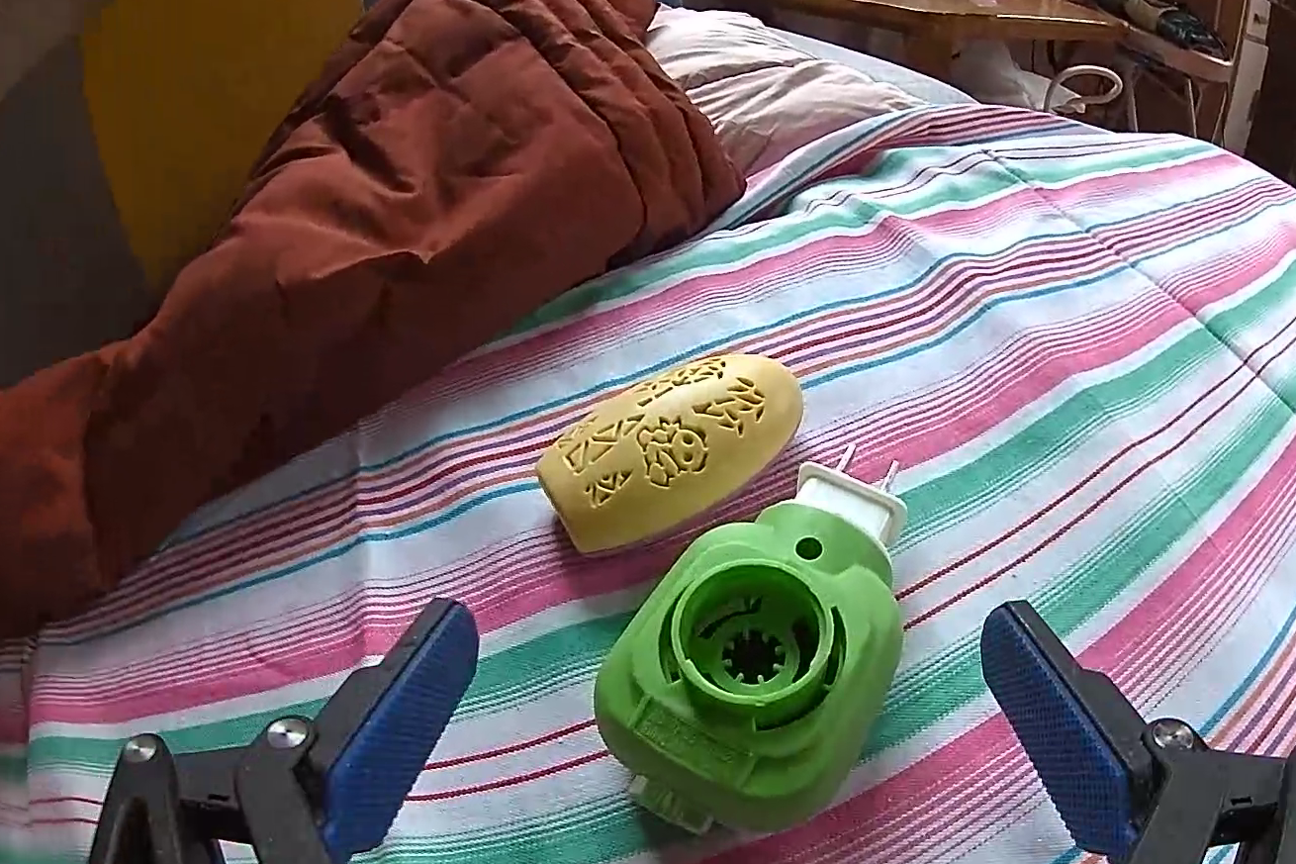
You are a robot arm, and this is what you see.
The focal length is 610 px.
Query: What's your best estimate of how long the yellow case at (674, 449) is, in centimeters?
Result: 7.2cm
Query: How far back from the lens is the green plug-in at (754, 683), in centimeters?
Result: 9.6cm
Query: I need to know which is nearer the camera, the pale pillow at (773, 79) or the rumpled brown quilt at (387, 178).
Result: the rumpled brown quilt
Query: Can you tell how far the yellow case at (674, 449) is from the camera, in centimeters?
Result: 14.5cm
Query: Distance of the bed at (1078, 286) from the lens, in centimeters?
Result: 21.6cm
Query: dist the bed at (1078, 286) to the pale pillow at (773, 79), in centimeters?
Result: 23.8cm
